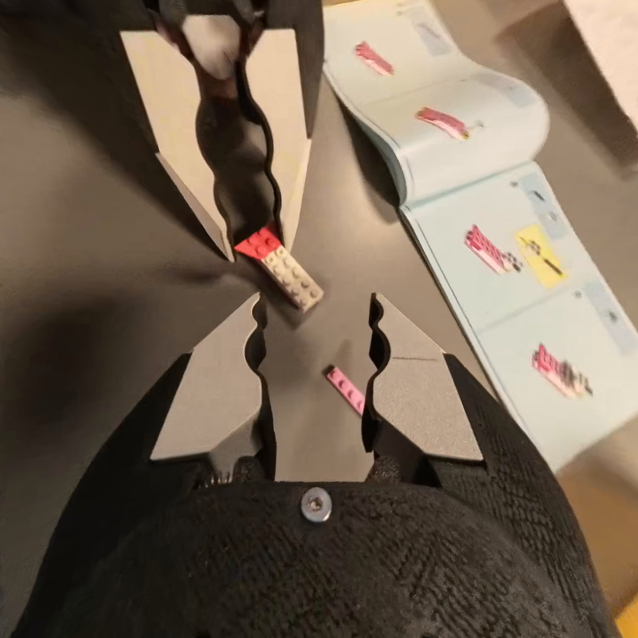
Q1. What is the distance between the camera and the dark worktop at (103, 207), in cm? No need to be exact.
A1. 17 centimeters.

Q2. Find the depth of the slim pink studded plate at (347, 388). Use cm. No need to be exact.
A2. 16 centimeters.

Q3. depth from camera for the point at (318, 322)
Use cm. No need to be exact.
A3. 17 centimeters.

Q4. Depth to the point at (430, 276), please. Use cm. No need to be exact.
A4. 19 centimeters.

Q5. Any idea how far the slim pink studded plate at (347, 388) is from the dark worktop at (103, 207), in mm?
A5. 190 millimeters.

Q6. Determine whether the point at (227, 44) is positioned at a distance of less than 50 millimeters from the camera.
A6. No.

